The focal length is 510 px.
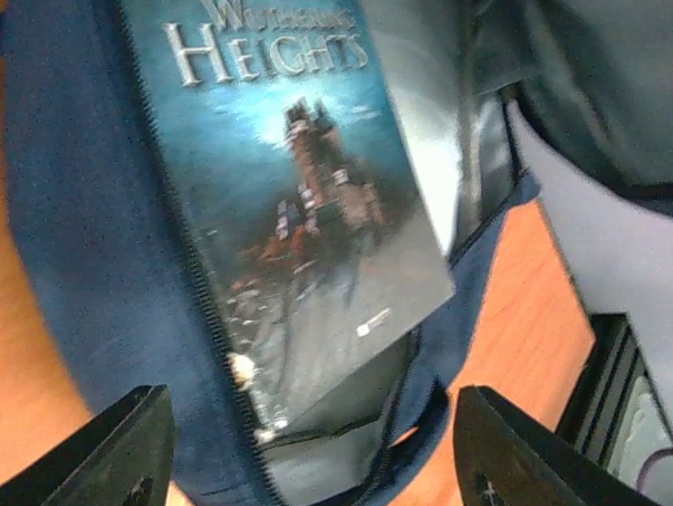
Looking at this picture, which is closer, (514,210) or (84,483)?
(84,483)

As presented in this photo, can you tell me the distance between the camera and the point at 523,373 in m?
0.424

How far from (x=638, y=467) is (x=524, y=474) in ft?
1.928

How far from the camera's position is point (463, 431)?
3.75 inches

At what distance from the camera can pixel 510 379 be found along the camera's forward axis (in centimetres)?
40.8

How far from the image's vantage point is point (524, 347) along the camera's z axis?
0.433m

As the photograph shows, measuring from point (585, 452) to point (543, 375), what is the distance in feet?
0.303

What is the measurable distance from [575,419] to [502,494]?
46.5cm

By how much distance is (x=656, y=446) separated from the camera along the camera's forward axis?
586 millimetres

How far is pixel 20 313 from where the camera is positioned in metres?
0.182

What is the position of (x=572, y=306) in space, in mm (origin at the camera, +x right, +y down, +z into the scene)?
(232, 53, 511)

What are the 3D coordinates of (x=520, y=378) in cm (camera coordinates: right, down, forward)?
(14.8, 10.1, 42.0)

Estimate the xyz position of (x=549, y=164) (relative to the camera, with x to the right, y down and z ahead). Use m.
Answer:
(0.223, -0.094, 0.540)

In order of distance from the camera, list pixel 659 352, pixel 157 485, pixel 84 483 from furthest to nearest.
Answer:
pixel 659 352 > pixel 157 485 > pixel 84 483

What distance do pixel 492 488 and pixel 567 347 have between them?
0.452 metres

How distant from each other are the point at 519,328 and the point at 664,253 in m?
0.208

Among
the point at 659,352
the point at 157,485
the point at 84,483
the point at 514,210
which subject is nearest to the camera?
the point at 84,483

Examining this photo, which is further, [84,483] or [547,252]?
[547,252]

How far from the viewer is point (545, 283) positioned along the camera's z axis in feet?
1.571

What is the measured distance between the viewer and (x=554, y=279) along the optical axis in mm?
493

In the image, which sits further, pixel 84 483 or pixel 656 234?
pixel 656 234

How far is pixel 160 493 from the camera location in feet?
0.293

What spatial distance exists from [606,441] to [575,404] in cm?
5.7
